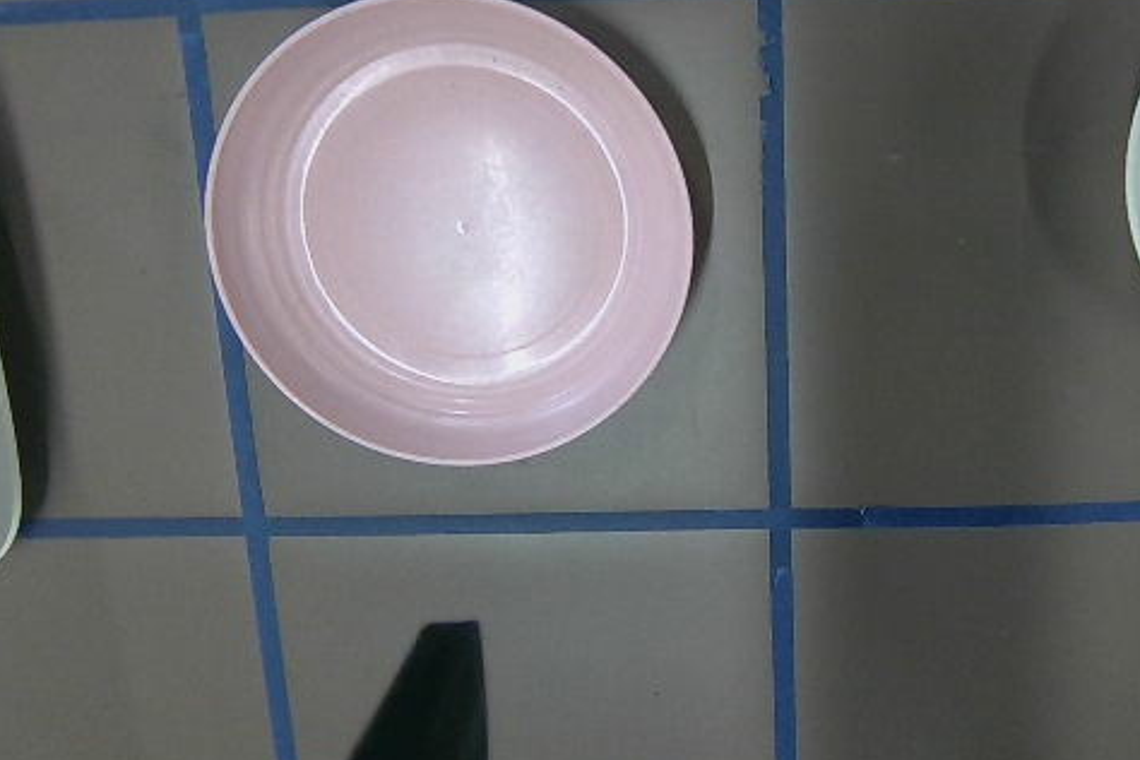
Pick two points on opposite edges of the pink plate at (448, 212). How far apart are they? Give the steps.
Real span ≈ 20.2 cm
Edge pixels: (208, 227), (691, 227)
Span in the image = 691 - 208 = 483 px
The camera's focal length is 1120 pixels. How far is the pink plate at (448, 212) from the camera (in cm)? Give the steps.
Distance = focal length × real span / span in the image = 1120 × 20.2 / 483 = 46.8 cm
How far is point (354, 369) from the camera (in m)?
0.49
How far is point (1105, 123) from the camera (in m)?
0.47
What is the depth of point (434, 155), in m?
0.48
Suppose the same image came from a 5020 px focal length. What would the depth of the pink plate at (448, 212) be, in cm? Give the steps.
Distance = focal length × real span / span in the image = 5020 × 20.2 / 483 = 209.9 cm
